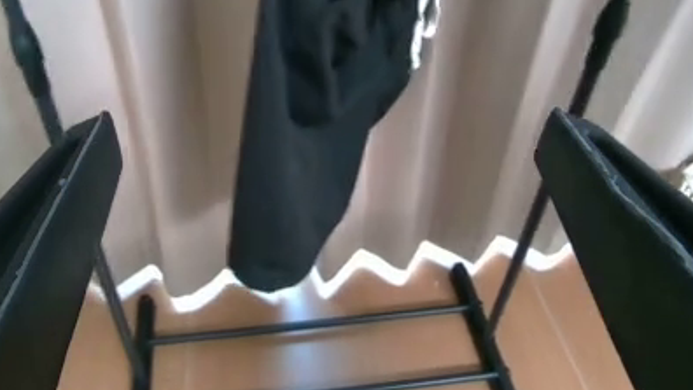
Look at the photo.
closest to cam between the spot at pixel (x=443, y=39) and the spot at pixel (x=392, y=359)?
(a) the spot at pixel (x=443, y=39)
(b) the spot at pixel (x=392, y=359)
(a) the spot at pixel (x=443, y=39)
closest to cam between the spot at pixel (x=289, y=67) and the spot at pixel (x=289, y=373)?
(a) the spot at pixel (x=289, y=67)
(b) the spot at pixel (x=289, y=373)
(a) the spot at pixel (x=289, y=67)
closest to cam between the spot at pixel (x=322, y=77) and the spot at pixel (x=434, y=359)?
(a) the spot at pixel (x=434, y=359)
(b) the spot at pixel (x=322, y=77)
(b) the spot at pixel (x=322, y=77)
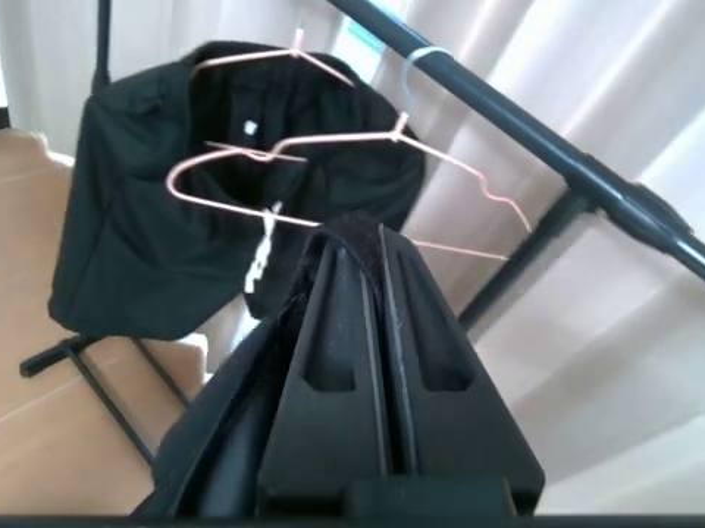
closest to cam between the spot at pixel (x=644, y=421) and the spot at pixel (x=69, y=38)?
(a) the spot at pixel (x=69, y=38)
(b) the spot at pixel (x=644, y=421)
(b) the spot at pixel (x=644, y=421)
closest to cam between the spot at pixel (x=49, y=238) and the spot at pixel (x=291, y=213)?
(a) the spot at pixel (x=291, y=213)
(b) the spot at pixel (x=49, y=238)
(a) the spot at pixel (x=291, y=213)
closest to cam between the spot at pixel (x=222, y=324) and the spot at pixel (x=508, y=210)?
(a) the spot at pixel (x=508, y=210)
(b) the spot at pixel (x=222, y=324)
(a) the spot at pixel (x=508, y=210)
